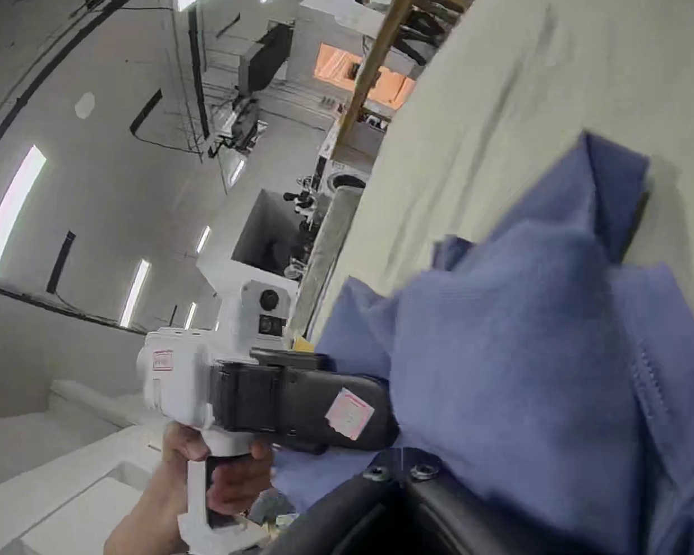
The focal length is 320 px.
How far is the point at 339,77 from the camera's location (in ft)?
22.80

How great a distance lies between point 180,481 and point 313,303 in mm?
1721

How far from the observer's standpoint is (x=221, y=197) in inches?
322.51

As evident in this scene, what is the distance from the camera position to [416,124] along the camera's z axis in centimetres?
62.1

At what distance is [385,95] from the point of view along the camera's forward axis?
277.06 inches

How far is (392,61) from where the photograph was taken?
607.1cm

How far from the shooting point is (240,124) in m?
7.06

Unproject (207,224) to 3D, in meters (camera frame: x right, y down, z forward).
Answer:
(-3.818, -1.491, 8.213)

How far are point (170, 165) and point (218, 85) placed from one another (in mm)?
2200

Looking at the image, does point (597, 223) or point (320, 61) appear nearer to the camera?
point (597, 223)

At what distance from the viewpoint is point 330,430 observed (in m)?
0.14

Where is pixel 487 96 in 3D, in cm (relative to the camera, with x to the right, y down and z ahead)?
(12.0, -17.2, 24.6)

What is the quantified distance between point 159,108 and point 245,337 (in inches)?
303.95

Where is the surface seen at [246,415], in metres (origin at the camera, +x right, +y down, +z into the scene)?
(-0.060, 0.076, 0.165)

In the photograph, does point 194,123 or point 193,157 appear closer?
point 194,123

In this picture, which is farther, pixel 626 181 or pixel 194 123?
pixel 194 123

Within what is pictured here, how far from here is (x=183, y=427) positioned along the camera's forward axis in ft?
0.72

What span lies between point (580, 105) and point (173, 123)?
26.564ft

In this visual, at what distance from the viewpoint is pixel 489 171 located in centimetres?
18.6

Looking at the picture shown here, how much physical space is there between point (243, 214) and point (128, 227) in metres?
2.72

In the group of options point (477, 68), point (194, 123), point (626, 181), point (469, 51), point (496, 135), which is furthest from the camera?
point (194, 123)

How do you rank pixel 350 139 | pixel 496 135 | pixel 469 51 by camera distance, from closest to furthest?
pixel 496 135 → pixel 469 51 → pixel 350 139

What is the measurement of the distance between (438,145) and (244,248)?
24.702 ft
